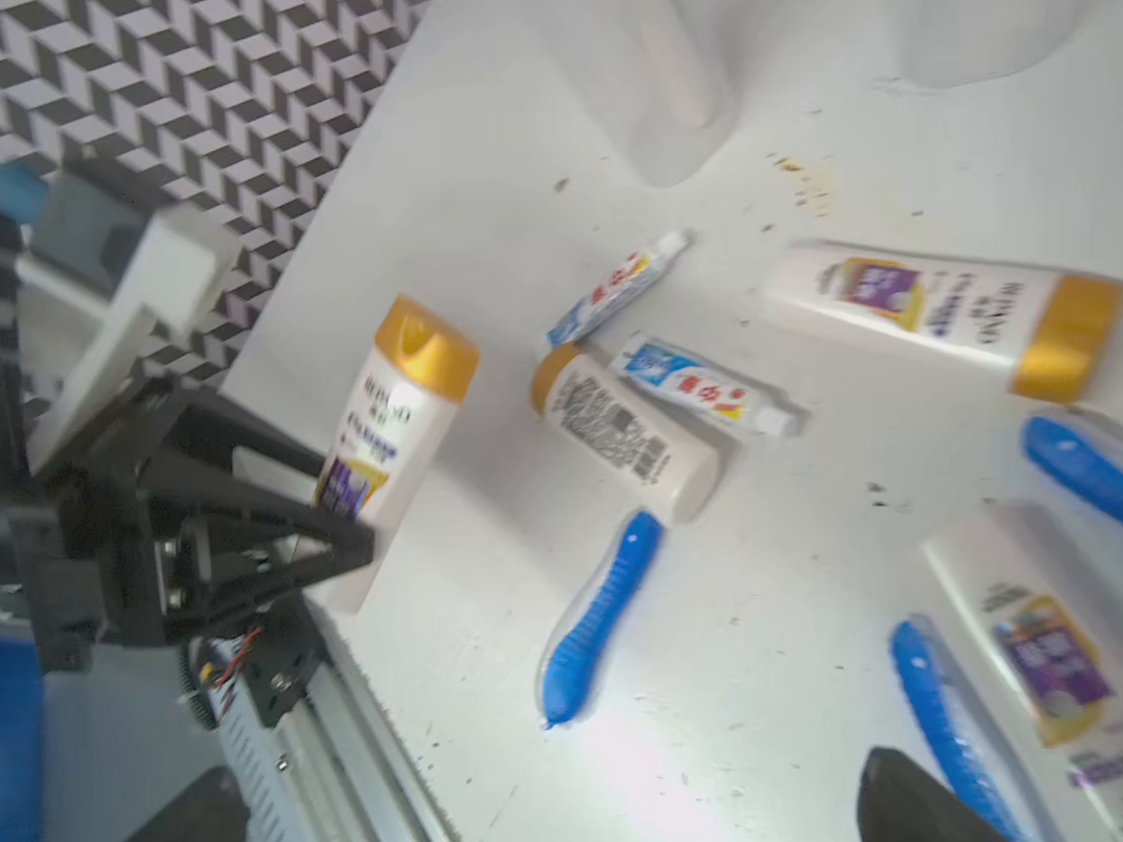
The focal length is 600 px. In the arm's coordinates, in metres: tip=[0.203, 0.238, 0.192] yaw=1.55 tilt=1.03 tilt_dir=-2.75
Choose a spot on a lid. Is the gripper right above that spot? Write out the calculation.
Lid: pixel (567, 353)
Spot straight below the gripper: (781, 775)
Offset right in the picture ≈ -0.075 m
Offset up in the picture ≈ 0.193 m
Picture right, in the arm's axes = (cos(yaw), sin(yaw)) = (cos(1.55), sin(1.55)) = (0.021, 1.000)
Picture up, in the arm's axes = (-sin(yaw), cos(yaw)) = (-1.000, 0.021)
Move = offset right × picture right + offset up × picture up = -0.075 × (0.021, 1.000) + 0.193 × (-1.000, 0.021) = (-0.195, -0.071) m
Goal = tip + move = (0.203, 0.238) + (-0.195, -0.071) = (0.008, 0.167) m
Length of the move = √((-0.195)² + (-0.071)²) = 0.208 m
Lined up (within 0.02 m)? 0.208 ≥ 0.02, so no
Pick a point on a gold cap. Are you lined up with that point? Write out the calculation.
Gold cap: pixel (1054, 369)
Spot straight below the gripper: (781, 775)
Offset right in the picture ≈ 0.113 m
Offset up in the picture ≈ 0.115 m
Picture right, in the arm's axes = (cos(yaw), sin(yaw)) = (cos(1.55), sin(1.55)) = (0.021, 1.000)
Picture up, in the arm's axes = (-sin(yaw), cos(yaw)) = (-1.000, 0.021)
Move = offset right × picture right + offset up × picture up = 0.113 × (0.021, 1.000) + 0.115 × (-1.000, 0.021) = (-0.113, 0.115) m
Goal = tip + move = (0.203, 0.238) + (-0.113, 0.115) = (0.090, 0.353) m
Length of the move = √((-0.113)² + 0.115²) = 0.161 m
Lined up (within 0.02 m)? 0.161 ≥ 0.02, so no
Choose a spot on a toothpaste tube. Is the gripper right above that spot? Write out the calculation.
Toothpaste tube: pixel (651, 365)
Spot straight below the gripper: (781, 775)
Offset right in the picture ≈ -0.030 m
Offset up in the picture ≈ 0.174 m
Picture right, in the arm's axes = (cos(yaw), sin(yaw)) = (cos(1.55), sin(1.55)) = (0.021, 1.000)
Picture up, in the arm's axes = (-sin(yaw), cos(yaw)) = (-1.000, 0.021)
Move = offset right × picture right + offset up × picture up = -0.030 × (0.021, 1.000) + 0.174 × (-1.000, 0.021) = (-0.175, -0.026) m
Goal = tip + move = (0.203, 0.238) + (-0.175, -0.026) = (0.028, 0.212) m
Length of the move = √((-0.175)² + (-0.026)²) = 0.177 m
Lined up (within 0.02 m)? 0.177 ≥ 0.02, so no
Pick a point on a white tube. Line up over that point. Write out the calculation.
White tube: pixel (1024, 324)
Spot straight below the gripper: (781, 775)
Offset right in the picture ≈ 0.108 m
Offset up in the picture ≈ 0.132 m
Picture right, in the arm's axes = (cos(yaw), sin(yaw)) = (cos(1.55), sin(1.55)) = (0.021, 1.000)
Picture up, in the arm's axes = (-sin(yaw), cos(yaw)) = (-1.000, 0.021)
Move = offset right × picture right + offset up × picture up = 0.108 × (0.021, 1.000) + 0.132 × (-1.000, 0.021) = (-0.130, 0.111) m
Goal = tip + move = (0.203, 0.238) + (-0.130, 0.111) = (0.073, 0.349) m
Length of the move = √((-0.130)² + 0.111²) = 0.171 m
Already lined up (within 0.02 m)? 0.171 ≥ 0.02, so no
